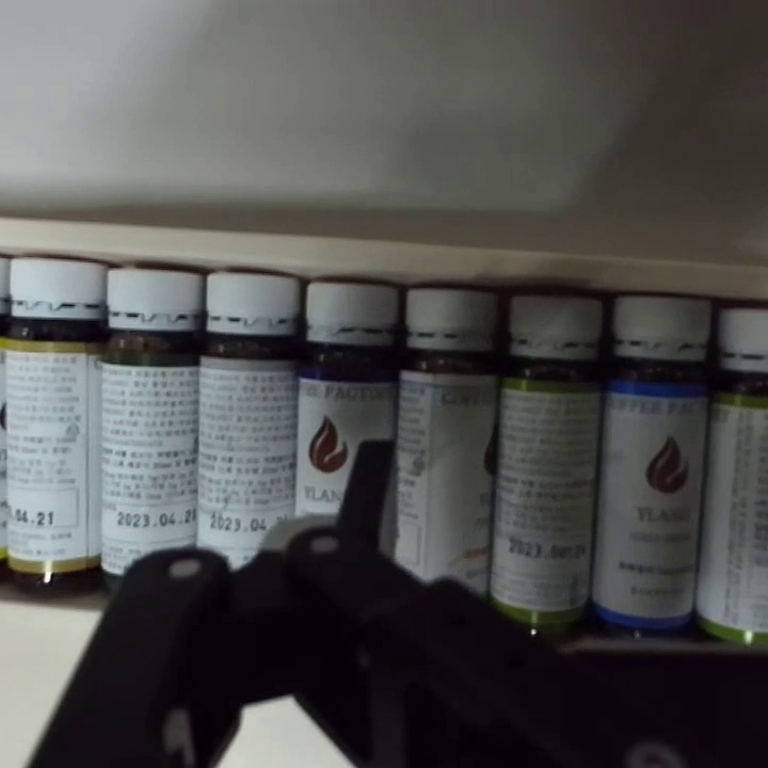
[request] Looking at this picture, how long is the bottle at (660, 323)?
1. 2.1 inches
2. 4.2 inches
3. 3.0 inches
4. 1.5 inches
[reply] 3. 3.0 inches
